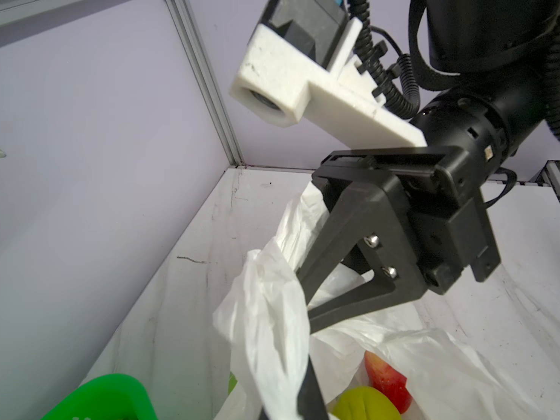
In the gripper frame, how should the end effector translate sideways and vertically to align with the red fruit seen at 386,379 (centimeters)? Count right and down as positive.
[+10.5, +18.9]
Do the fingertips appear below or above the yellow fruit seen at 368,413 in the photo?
above
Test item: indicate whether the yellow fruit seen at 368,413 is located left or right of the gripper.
right
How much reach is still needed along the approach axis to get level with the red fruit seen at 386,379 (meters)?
0.120
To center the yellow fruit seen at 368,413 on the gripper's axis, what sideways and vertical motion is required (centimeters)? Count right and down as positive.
[+7.6, +19.0]
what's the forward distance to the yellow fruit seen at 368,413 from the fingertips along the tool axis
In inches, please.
3.4
